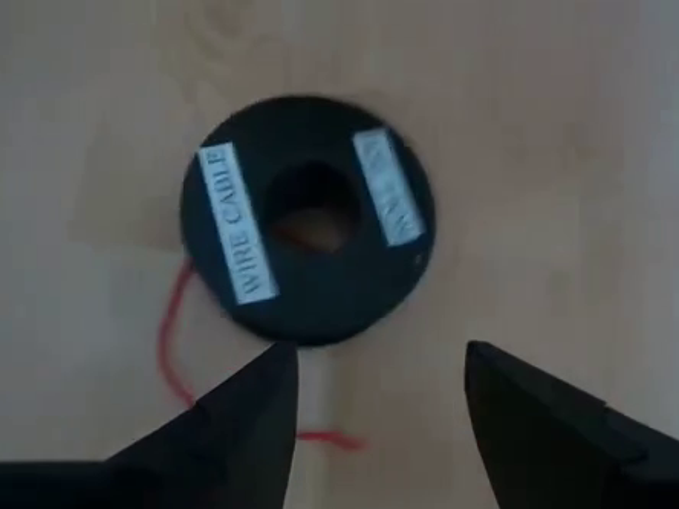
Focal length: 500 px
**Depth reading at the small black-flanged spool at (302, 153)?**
13.4 cm.

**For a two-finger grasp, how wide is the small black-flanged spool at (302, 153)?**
6.6 cm.

